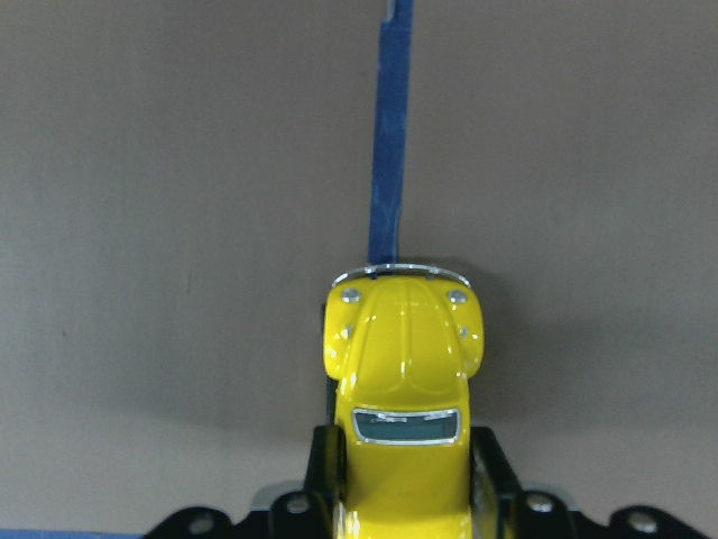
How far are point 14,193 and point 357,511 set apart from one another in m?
0.14

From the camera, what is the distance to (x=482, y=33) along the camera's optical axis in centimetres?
16.1

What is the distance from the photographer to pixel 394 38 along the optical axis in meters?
0.16

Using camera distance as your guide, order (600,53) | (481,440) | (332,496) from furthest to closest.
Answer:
(600,53), (481,440), (332,496)

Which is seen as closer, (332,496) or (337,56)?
(332,496)

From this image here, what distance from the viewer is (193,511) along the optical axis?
111mm

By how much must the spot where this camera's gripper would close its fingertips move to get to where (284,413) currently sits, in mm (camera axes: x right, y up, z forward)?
(-38, 10, 14)

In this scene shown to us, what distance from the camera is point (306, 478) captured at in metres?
0.12

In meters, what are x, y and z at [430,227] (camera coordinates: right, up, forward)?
(0.022, 0.014, 0.168)

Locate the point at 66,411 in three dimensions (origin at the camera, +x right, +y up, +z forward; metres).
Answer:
(-0.098, -0.046, 0.172)

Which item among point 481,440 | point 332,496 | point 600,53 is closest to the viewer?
point 332,496

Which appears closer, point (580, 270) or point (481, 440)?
point (481, 440)

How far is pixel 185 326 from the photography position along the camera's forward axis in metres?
0.17

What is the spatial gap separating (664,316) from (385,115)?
0.12 meters

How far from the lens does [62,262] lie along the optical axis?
16.6 centimetres

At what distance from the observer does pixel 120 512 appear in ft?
0.58

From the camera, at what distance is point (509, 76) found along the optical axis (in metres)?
0.16

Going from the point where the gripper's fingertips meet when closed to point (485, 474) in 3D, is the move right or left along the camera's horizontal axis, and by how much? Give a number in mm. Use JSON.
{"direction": "right", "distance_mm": 18}

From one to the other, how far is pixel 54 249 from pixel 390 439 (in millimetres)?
121

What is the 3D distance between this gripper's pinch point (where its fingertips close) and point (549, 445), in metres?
0.06

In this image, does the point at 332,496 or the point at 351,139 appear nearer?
the point at 332,496

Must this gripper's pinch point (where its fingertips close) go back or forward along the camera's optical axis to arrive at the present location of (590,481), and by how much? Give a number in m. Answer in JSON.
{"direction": "forward", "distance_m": 0.021}

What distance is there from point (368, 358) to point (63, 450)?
4.43 inches

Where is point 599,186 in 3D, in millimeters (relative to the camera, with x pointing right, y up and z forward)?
(77, 27, 169)

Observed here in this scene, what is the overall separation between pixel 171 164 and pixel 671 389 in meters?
0.18

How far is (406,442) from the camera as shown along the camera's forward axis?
0.14 metres
